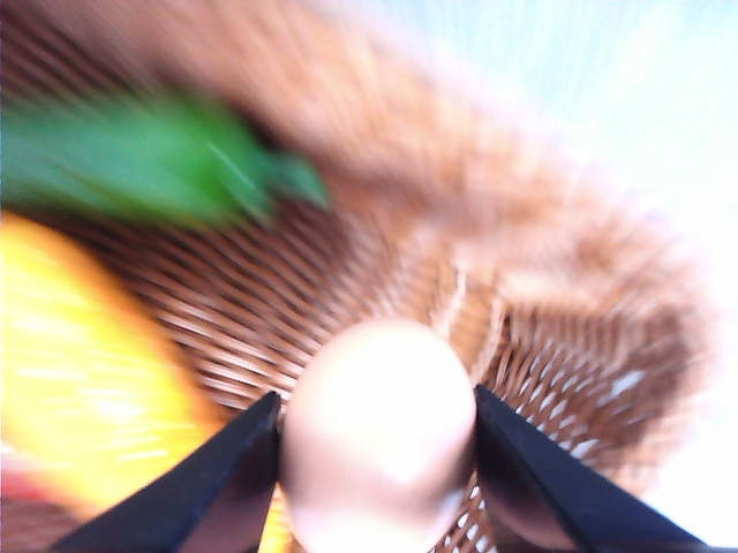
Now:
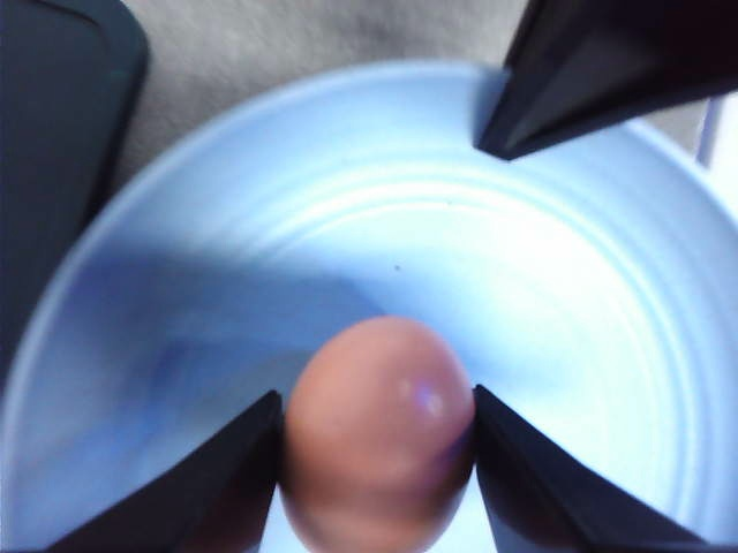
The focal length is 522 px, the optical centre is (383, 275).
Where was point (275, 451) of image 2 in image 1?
on the gripper
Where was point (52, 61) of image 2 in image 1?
out of view
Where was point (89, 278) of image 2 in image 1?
out of view
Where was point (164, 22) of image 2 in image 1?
out of view
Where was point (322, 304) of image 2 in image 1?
out of view
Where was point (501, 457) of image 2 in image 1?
on the gripper
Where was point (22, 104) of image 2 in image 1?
out of view
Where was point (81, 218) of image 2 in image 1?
out of view
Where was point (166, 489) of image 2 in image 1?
on the gripper
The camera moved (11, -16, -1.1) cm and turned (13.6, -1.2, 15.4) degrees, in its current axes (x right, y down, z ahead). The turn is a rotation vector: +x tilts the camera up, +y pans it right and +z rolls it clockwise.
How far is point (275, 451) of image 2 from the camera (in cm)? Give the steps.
In image 1: it moves with the camera, so can't triangulate
Estimated depth: about 11.1 cm
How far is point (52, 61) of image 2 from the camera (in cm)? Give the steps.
In image 1: out of view, so can't triangulate
Estimated depth: about 20.5 cm
